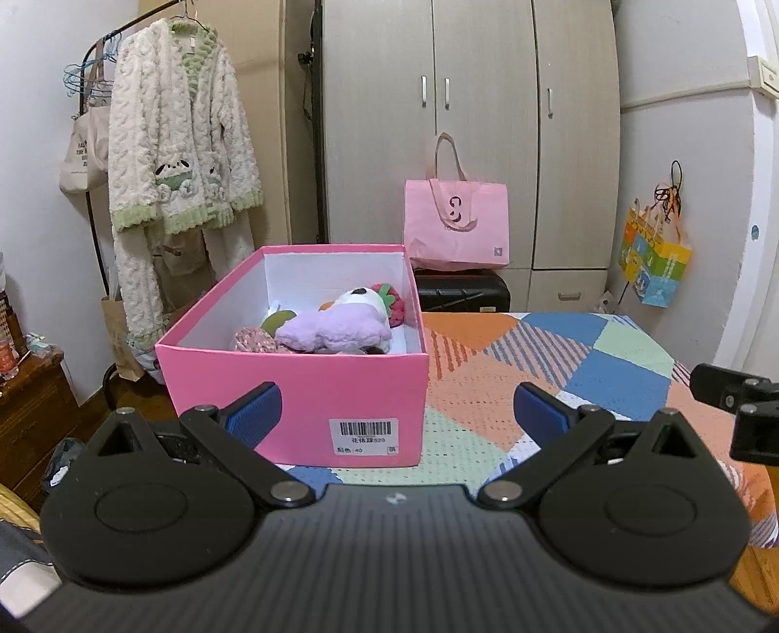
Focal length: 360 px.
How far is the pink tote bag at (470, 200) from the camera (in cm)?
109.7
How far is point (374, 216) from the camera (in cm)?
115.3
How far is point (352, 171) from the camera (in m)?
1.099
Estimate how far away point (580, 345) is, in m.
0.449
